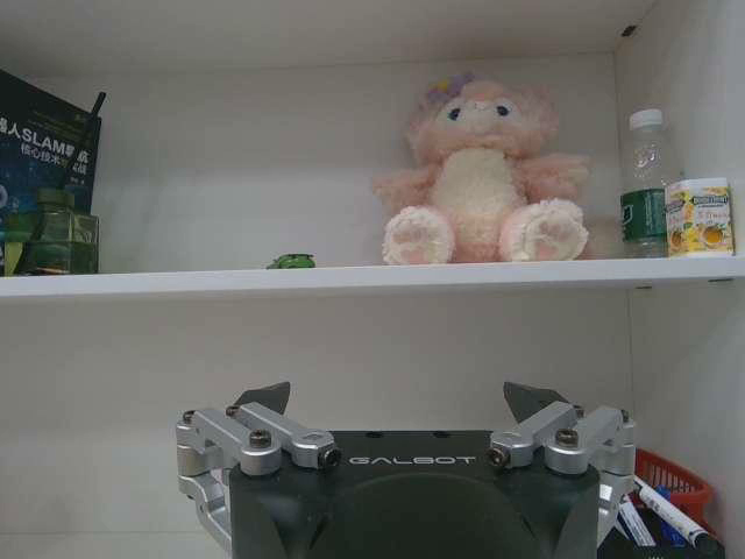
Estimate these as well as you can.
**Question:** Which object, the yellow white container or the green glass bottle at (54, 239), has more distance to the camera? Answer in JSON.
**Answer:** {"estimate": "green glass bottle"}

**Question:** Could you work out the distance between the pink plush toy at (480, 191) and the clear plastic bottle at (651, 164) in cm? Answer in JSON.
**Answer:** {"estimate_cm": 19.2}

